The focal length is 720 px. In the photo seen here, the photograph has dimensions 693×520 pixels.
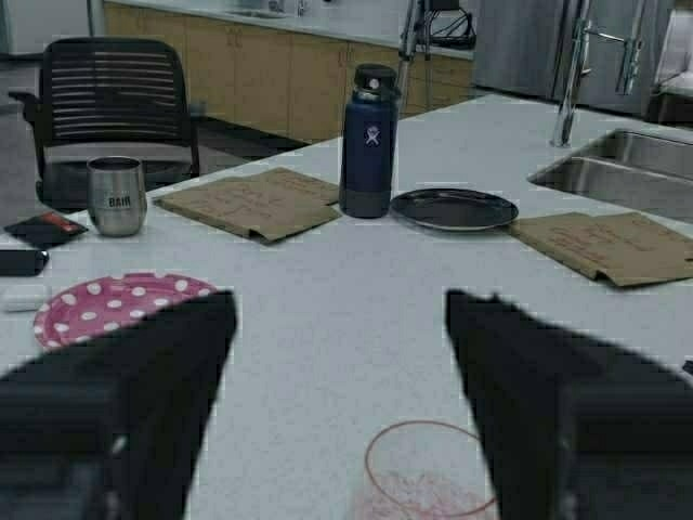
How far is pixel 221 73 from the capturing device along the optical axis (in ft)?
14.013

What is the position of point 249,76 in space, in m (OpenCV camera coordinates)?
(-0.563, -1.182, 4.172)

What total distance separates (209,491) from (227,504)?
0.022 meters

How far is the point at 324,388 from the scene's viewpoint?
0.727m

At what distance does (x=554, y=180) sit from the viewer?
1544mm

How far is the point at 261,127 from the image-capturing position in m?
4.245

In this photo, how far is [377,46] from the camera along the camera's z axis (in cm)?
365.7

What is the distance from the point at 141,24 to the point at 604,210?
3.888 metres

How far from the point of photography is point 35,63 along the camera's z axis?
4435 mm

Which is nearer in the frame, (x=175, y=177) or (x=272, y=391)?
(x=272, y=391)

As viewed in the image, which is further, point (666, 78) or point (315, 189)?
point (666, 78)

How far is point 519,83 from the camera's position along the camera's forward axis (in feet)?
10.263

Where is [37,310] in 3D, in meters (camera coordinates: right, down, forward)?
(-0.359, 0.035, 0.836)

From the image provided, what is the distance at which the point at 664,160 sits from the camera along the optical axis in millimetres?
1776

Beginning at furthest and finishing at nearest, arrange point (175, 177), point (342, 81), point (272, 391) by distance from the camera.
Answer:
point (342, 81) > point (175, 177) > point (272, 391)

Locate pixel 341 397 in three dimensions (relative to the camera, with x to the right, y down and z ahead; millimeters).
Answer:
(-5, 116, 715)

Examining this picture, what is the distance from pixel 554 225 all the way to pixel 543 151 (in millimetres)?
529

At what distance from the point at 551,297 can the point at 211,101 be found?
12.430ft

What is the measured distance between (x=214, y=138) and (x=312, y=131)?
0.681 metres

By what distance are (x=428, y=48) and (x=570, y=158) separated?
1985 mm

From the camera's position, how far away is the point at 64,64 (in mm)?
1999

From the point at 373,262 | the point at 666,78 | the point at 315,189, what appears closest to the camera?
the point at 373,262

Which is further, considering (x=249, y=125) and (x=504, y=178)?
(x=249, y=125)
